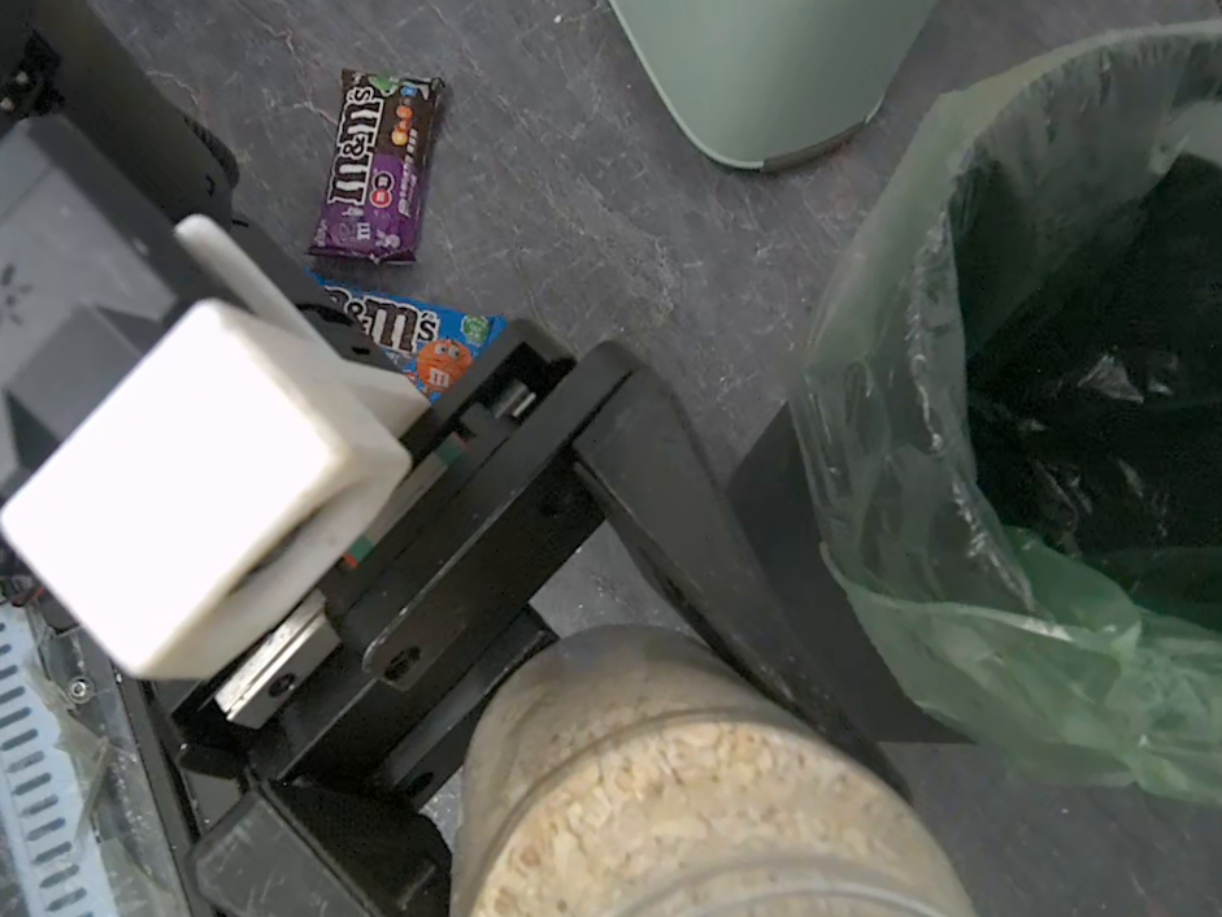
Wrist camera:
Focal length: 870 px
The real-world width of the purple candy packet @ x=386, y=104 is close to 5.3 cm.
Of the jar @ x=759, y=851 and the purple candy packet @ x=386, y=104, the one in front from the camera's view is the jar.
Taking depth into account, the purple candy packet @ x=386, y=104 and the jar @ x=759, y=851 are 49.8 cm apart.
